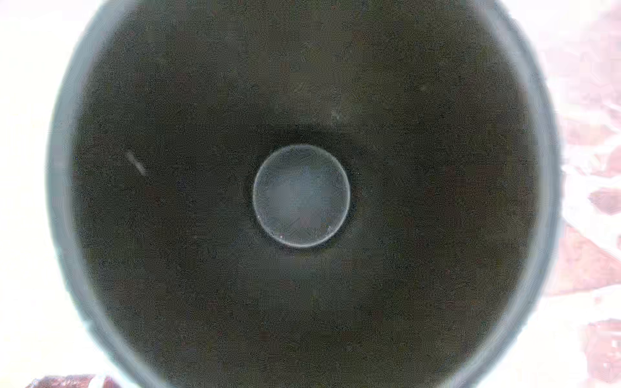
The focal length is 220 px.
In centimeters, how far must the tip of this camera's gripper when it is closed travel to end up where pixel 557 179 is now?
9.0

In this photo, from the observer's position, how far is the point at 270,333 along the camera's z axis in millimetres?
64

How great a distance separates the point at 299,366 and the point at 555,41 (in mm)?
246

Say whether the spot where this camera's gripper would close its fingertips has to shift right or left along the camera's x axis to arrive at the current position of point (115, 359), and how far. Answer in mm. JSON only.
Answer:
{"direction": "left", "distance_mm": 30}

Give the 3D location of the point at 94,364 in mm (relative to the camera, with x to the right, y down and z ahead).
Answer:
(-134, 103, 142)

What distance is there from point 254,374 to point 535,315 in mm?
190

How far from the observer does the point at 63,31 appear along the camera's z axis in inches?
6.11

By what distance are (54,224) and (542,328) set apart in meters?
0.24

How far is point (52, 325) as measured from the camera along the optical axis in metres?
0.14

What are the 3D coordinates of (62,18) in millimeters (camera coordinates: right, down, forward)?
(-170, -118, 156)

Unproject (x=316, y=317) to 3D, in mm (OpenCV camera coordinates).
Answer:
(5, 39, 75)

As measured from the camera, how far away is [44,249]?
0.480 feet

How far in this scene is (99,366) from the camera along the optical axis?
0.14 metres

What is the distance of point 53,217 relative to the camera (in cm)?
3.8

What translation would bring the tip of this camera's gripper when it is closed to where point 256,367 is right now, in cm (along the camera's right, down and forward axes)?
(-1.0, -1.2, -4.2)

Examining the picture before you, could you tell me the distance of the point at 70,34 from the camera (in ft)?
0.51

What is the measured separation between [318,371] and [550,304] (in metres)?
0.18

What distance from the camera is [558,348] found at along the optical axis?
14.2 centimetres

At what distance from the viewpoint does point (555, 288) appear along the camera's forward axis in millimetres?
143

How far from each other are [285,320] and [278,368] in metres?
0.01
